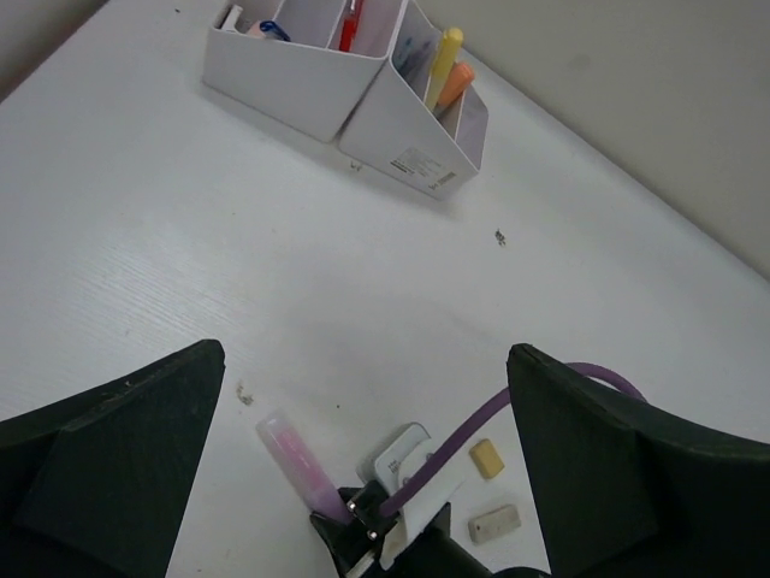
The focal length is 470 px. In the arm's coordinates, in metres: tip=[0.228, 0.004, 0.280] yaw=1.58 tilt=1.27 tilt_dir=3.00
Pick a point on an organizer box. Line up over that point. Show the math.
Organizer box: at (301, 96)
Going straight down, the gripper lands at: (226, 422)
Gap right in the image ~ 0.026 m
Gap up in the image ~ 0.300 m
Image right, in the arm's axes = (cos(yaw), sin(yaw)) = (cos(1.58), sin(1.58)) = (-0.009, 1.000)
Image up, in the arm's axes = (-sin(yaw), cos(yaw)) = (-1.000, -0.009)
Move = gap right * image right + gap up * image up = 0.026 * (-0.009, 1.000) + 0.300 * (-1.000, -0.009) = (-0.300, 0.023) m
New position = tip + move = (0.228, 0.004) + (-0.300, 0.023) = (-0.072, 0.027) m
Length of the move = sqrt((-0.300)**2 + 0.023**2) = 0.301 m
Already lined up (within 0.02 m)? 0.301 >= 0.02, so no
